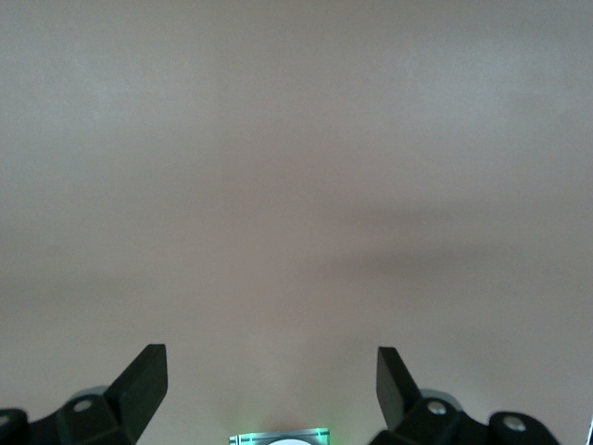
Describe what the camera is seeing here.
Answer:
A mostly empty, plain beige-grey surface with two black gripper fingers at the bottom corners and a small piece of something with green-lit edges between them at the bottom edge.
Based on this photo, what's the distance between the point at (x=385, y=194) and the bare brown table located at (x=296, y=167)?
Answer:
6.1 inches
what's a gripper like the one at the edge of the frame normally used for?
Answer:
Grasping and holding objects
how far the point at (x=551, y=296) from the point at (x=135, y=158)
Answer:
30.2 inches
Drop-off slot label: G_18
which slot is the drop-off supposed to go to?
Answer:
The drop-off goes to slot G_18.
